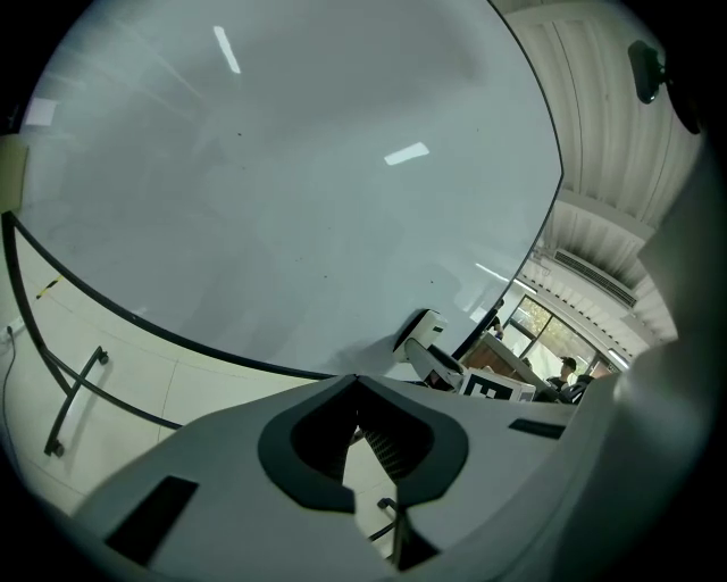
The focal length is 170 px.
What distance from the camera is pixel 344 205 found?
0.604 ft

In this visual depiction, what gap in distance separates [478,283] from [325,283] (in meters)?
0.343

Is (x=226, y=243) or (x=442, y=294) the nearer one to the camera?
(x=226, y=243)

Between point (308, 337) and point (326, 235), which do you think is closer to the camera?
point (326, 235)

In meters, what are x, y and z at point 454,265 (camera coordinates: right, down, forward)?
(0.174, -0.036, 0.292)

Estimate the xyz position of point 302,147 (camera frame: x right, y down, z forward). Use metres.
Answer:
(-0.057, -0.138, 0.141)

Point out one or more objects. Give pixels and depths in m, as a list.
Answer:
- eraser (423,331): 0.283 m

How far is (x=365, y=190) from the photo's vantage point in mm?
183

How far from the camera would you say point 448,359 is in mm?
275

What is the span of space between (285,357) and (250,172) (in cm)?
26.5

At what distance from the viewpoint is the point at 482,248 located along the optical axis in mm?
300

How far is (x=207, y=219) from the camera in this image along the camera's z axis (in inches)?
5.48

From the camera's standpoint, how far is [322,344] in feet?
0.901

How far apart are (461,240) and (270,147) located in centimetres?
30.4

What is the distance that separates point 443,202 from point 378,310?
0.194 meters

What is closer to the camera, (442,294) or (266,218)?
(266,218)

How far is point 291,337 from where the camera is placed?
9.69 inches

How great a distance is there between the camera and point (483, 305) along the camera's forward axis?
1.342ft
